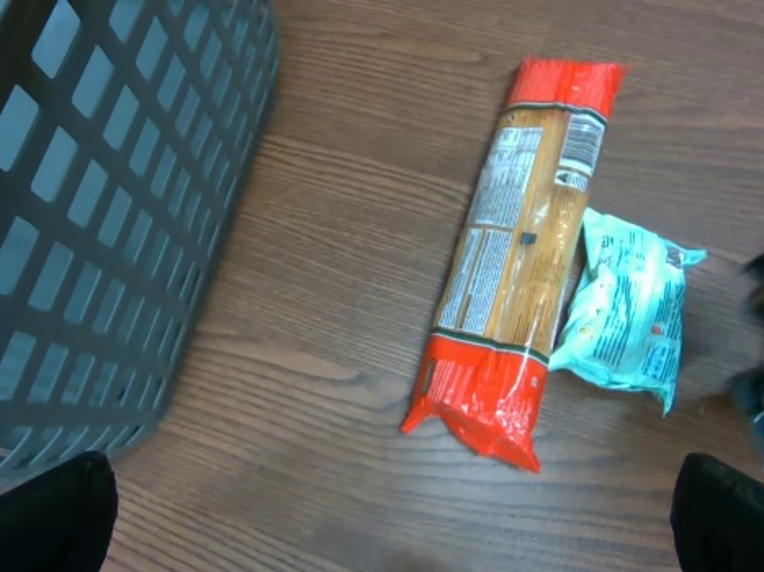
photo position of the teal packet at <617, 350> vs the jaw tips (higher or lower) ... higher
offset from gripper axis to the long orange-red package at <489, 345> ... 0.066 meters right; 0.103 meters down
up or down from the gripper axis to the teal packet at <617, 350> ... down
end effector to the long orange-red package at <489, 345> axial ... 0.215 meters
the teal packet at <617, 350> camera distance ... 0.335 meters
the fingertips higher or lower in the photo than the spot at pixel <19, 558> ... higher
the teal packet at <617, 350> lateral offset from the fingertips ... 0.147 meters right
